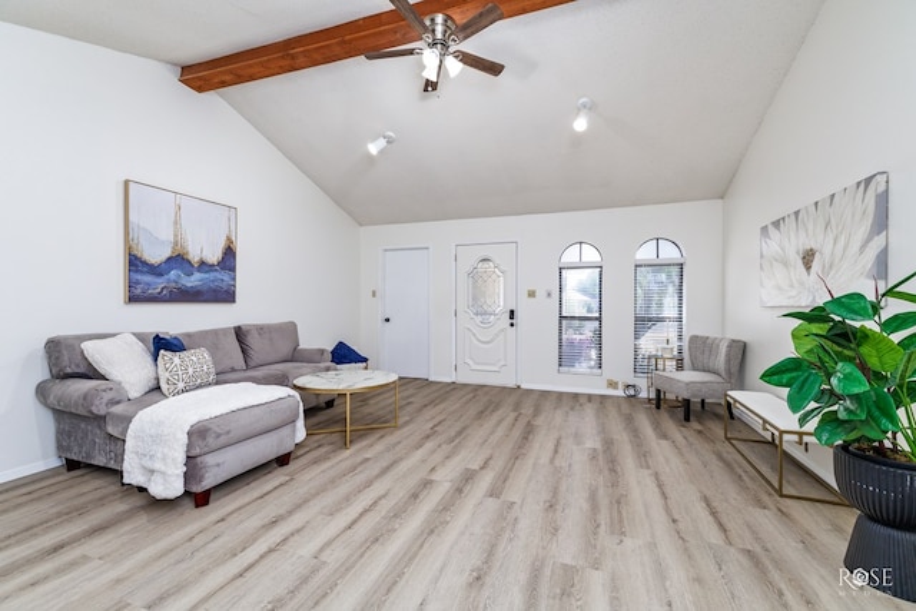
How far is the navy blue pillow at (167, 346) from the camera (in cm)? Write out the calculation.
Opposite edges: (152, 347), (185, 347)
Real span ≈ 25.4 cm
Span in the image = 185 − 152 = 33 px
Focal length ≈ 400 px
Depth = focal length × real span ÷ span in the image = 400 × 25.4 ÷ 33 = 307.9 cm
